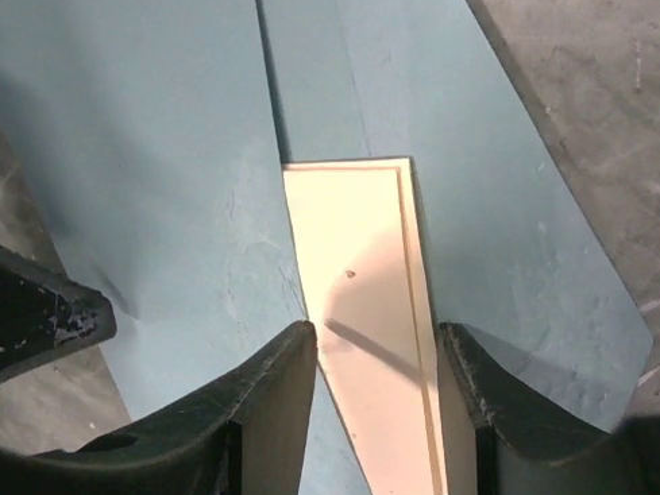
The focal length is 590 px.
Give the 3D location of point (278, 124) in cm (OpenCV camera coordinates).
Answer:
(-1.2, -3.0, 14.6)

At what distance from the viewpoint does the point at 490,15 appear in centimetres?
11.7

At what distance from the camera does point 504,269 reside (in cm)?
13.5

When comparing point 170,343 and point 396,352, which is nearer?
point 396,352

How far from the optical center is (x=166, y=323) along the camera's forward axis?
0.625ft

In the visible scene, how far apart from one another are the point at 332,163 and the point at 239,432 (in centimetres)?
7.7

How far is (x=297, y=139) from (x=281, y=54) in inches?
0.78

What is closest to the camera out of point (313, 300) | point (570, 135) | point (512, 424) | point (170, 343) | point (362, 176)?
point (512, 424)

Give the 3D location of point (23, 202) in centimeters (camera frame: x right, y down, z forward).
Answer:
(-9.7, -1.4, 20.0)

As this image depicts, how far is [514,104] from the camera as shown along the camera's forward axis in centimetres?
12.0

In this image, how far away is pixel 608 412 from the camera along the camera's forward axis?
139 mm

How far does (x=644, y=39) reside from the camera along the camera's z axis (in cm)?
10.7

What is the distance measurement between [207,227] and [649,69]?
0.383 feet

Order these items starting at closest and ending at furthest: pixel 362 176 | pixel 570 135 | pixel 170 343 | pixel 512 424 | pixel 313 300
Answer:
pixel 512 424
pixel 570 135
pixel 362 176
pixel 313 300
pixel 170 343

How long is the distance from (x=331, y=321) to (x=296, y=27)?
0.075 meters

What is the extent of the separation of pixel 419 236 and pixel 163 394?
0.113 m

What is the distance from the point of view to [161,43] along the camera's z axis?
15.2 centimetres

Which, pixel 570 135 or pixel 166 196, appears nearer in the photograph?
pixel 570 135

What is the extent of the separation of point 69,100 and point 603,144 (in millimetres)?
142

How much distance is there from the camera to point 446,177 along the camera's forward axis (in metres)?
0.133

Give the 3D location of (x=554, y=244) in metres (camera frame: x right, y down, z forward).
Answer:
(0.051, -0.001, 0.128)

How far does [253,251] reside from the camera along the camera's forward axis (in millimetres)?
163
